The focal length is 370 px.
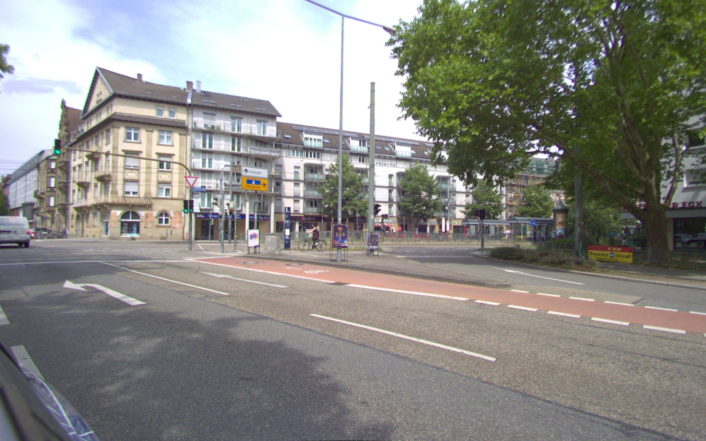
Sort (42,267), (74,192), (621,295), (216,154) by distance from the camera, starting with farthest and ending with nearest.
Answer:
(74,192) > (216,154) > (42,267) > (621,295)

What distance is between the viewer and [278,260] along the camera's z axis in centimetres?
1627

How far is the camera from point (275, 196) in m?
56.9

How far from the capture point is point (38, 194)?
75.1m

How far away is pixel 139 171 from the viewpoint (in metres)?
48.9

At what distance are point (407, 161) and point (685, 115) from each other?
57292 mm

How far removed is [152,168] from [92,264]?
39.7m

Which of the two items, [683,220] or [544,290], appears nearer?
[544,290]

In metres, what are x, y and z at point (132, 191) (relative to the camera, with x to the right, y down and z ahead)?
(-28.53, -3.55, 48.67)

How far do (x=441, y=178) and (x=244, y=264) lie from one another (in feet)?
209

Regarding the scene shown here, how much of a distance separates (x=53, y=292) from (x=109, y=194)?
47.7m

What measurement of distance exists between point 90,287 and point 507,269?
14676 mm

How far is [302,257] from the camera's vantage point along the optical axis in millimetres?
16823

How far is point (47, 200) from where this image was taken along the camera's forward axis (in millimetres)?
71112

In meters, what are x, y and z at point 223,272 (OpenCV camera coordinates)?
(-4.40, 1.81, 12.94)

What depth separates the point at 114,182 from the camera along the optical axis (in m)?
47.7

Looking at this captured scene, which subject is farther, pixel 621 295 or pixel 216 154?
pixel 216 154

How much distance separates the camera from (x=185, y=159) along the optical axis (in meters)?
51.1

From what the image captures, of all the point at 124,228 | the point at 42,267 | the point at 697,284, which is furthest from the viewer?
the point at 124,228

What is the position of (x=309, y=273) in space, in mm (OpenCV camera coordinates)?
(-1306, 1822, 12755)

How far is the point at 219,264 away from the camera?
51.6 feet

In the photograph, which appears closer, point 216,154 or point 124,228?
point 124,228

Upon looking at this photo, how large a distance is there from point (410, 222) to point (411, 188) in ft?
29.9
